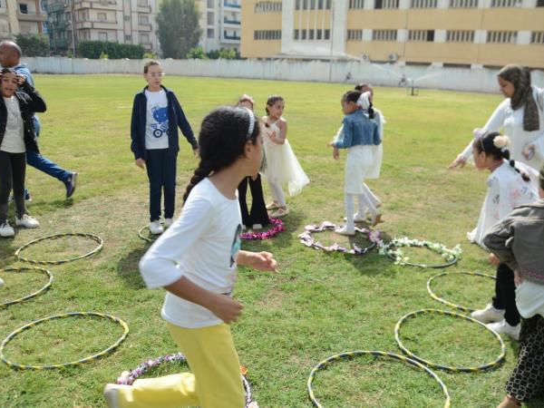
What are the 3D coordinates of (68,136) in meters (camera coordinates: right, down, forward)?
(-6.71, -2.23, 16.01)

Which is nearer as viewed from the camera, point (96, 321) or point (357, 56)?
point (96, 321)

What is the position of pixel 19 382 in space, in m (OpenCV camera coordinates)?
(-2.16, 1.52, 4.15)

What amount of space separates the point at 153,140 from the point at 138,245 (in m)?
1.61

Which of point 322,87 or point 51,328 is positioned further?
point 322,87

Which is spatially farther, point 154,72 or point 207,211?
point 154,72

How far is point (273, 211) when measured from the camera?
29.7 feet

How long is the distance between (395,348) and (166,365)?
218 cm

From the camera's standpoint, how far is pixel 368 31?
66.2 m

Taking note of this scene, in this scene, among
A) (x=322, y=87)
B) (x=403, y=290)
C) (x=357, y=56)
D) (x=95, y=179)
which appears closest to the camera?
(x=403, y=290)

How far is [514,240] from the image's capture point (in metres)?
3.70

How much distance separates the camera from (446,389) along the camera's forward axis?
4078mm

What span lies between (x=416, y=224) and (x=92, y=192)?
6371 millimetres

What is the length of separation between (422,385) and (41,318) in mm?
3910

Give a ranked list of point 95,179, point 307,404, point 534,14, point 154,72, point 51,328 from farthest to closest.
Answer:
point 534,14 > point 95,179 > point 154,72 > point 51,328 > point 307,404

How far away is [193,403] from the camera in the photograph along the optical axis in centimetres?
308

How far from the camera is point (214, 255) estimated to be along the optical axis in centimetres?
287

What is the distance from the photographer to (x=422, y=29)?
62223 mm

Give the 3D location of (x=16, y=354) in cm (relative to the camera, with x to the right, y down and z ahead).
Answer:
(-241, 142, 457)

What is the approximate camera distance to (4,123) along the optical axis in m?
7.40

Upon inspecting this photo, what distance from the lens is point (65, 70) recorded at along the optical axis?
206 ft

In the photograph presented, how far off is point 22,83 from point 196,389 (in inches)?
252

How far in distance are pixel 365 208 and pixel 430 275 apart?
260 cm
